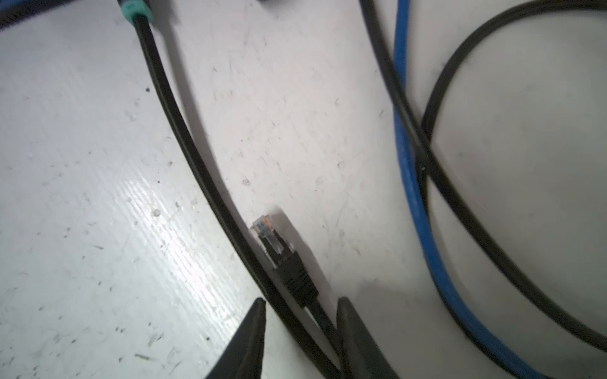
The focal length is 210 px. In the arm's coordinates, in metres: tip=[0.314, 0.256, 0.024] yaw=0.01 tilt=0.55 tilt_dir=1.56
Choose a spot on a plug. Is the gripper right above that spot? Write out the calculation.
Plug: pixel (267, 234)
Going straight down, the gripper lands at: (299, 302)
Offset right in the picture ≈ -0.016 m
Offset up in the picture ≈ 0.029 m
Picture right, in the arm's axes = (cos(yaw), sin(yaw)) = (cos(0.01), sin(0.01)) = (1.000, 0.010)
Picture up, in the arm's axes = (-sin(yaw), cos(yaw)) = (-0.010, 1.000)
Move = offset right × picture right + offset up × picture up = -0.016 × (1.000, 0.010) + 0.029 × (-0.010, 1.000) = (-0.016, 0.029) m
Target = tip + move = (0.314, 0.256) + (-0.016, 0.029) = (0.298, 0.285) m
Distance to move = √((-0.016)² + 0.029²) = 0.033 m
Lined up (within 0.02 m)? 0.033 ≥ 0.02, so no
